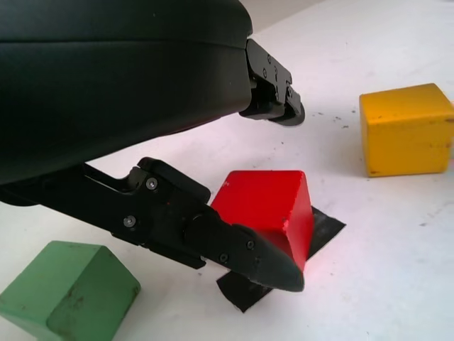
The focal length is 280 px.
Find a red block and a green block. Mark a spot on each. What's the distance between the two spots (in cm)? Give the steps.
Red block: pixel (279, 204), depth ≈ 13.6 cm
Green block: pixel (74, 294), depth ≈ 13.5 cm
Offset in the image plane ≈ 11.0 cm
Depth offset = 13.6 - 13.5 = 0.1 cm
Distance = sqrt(offset in the image plane^2 + depth offset^2) = sqrt(11.0^2 + 0.1^2) = 11.0 cm
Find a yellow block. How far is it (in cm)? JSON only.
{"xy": [407, 122], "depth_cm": 16.0}
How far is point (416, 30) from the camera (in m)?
0.333
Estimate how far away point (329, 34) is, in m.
0.379
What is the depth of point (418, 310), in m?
0.135
